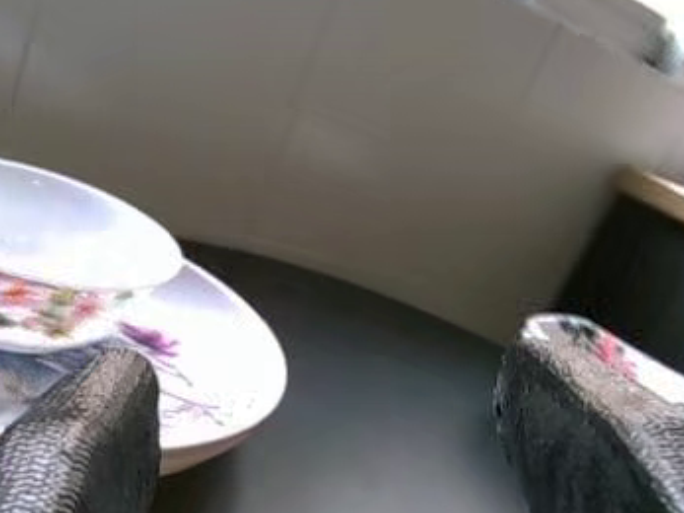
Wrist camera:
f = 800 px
<question>how about the spot at column 24, row 64, is it farther than 990 millimetres from the camera
True or false?</question>
<answer>false</answer>
<question>which one closer to camera, the spot at column 213, row 391 or the spot at column 79, row 407?</question>
<answer>spot at column 79, row 407</answer>
<question>What's the camera depth reading for the spot at column 142, row 219? (Unit: mm) Just the number.</question>
<answer>386</answer>
<question>Give me the range from the camera to the spot at column 144, row 464. (Unit: mm) Just the number.</question>
<answer>89</answer>
<question>Okay, the spot at column 186, row 458 versus the spot at column 588, row 245: which one's closer to the camera?</question>
<answer>spot at column 186, row 458</answer>
